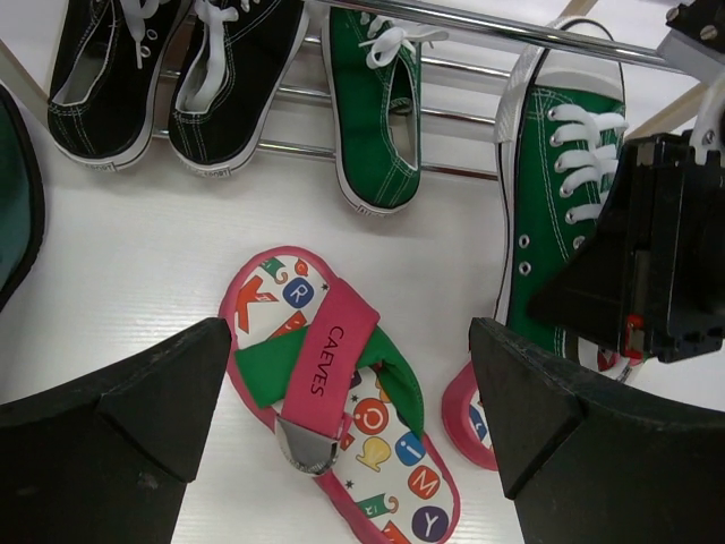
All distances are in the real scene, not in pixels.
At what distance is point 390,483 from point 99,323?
0.25 metres

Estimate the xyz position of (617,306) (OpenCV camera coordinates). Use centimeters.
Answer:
(12.6, 1.4, 22.0)

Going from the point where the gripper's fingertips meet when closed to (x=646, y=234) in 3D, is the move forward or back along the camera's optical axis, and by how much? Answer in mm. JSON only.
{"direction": "forward", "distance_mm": 44}

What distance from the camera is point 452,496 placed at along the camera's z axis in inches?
12.78

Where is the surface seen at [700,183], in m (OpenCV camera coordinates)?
(0.135, -0.038, 0.176)

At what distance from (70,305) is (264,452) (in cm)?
18.8

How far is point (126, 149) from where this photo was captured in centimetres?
31.9

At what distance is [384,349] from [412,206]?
168 millimetres

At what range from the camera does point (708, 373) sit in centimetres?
43.5

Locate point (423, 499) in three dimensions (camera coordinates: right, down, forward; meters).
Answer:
(0.042, 0.160, 0.320)

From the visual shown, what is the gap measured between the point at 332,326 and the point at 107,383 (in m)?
0.21

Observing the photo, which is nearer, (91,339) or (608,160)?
(608,160)

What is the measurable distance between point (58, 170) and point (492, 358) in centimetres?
38.9

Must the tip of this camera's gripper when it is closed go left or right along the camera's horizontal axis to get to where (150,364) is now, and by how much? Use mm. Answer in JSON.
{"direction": "left", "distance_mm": 44}

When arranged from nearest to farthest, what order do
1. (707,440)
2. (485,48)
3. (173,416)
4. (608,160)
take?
(707,440) < (173,416) < (608,160) < (485,48)

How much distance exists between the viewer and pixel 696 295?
0.18 meters

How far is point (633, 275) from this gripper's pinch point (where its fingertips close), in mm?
135

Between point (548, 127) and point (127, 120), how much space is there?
11.38 inches

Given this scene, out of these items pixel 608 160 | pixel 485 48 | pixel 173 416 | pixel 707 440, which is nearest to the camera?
pixel 707 440

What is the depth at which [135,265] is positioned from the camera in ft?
1.17

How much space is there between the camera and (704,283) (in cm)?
18.0

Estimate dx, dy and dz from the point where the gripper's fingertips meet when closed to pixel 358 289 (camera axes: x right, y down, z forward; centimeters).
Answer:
(0.0, -0.7, 23.8)

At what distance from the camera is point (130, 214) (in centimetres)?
36.5

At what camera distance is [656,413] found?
68 millimetres

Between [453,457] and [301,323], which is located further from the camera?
[453,457]

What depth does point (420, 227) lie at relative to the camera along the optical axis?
0.41 meters

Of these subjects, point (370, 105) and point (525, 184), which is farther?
point (370, 105)
